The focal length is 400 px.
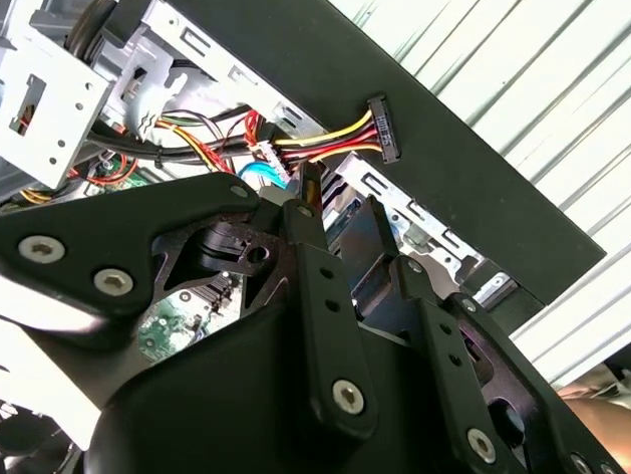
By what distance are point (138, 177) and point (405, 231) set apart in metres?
0.241

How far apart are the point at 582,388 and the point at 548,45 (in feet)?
1.224

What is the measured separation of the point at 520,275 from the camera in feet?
0.599

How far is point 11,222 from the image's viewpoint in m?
0.068

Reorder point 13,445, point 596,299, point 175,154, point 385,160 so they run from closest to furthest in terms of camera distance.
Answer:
point 385,160 → point 175,154 → point 13,445 → point 596,299

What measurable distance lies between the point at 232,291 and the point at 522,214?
0.264 metres

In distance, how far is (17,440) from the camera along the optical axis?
32.9cm

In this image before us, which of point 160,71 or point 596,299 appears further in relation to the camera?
point 596,299

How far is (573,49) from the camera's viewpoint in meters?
0.298

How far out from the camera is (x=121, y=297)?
0.221ft

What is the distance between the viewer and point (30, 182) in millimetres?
224

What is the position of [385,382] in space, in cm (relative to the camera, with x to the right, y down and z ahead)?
(1.4, 2.9, 8.0)

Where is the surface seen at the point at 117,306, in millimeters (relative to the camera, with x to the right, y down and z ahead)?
(-33, 12, 66)

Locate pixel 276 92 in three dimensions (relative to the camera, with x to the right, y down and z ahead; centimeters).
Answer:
(-1.5, -5.7, 15.6)

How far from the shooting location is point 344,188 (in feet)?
0.678

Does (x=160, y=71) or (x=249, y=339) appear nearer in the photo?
(x=249, y=339)

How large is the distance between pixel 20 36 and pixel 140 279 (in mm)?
149

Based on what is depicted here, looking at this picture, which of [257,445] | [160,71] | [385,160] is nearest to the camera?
[257,445]

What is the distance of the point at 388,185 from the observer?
171mm

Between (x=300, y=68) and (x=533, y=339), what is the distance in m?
0.393

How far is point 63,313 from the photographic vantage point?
0.063 m

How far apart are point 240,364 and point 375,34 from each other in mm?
292

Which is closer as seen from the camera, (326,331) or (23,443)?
(326,331)
